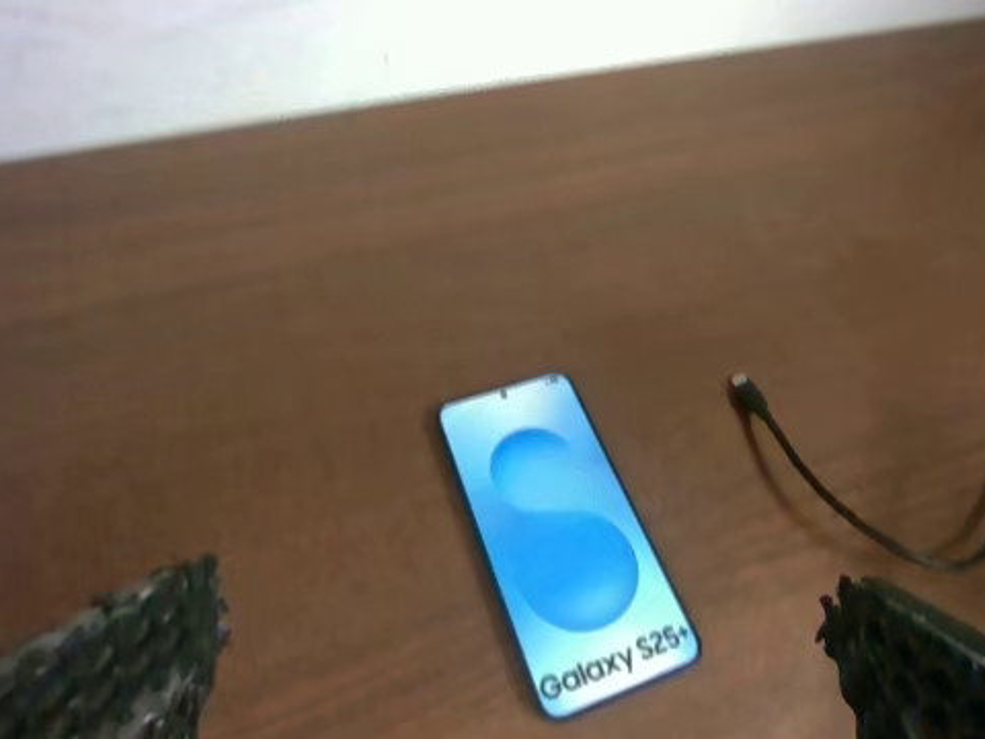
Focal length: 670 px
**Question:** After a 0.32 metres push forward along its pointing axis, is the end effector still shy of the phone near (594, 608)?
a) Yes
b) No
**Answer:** b

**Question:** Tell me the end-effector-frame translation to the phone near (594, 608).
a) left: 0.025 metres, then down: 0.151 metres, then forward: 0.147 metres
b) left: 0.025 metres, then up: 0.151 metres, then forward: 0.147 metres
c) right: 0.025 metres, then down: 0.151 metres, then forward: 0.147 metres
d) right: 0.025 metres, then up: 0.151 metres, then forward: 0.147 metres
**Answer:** c

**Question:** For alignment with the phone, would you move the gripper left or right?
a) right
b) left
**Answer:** a

